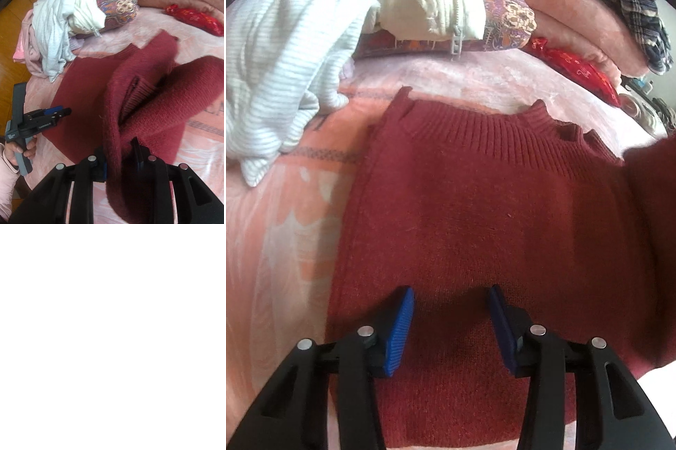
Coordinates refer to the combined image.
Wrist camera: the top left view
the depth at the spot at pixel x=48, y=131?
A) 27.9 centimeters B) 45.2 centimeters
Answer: A
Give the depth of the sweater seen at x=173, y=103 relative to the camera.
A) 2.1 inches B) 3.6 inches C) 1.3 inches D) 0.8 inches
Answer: B
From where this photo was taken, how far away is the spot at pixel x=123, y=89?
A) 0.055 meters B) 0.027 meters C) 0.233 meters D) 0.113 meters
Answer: D
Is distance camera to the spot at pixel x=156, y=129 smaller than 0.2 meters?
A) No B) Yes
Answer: B
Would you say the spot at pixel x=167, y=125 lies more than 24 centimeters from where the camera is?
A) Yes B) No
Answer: B
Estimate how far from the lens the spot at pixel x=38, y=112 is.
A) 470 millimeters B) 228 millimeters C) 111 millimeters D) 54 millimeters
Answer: B
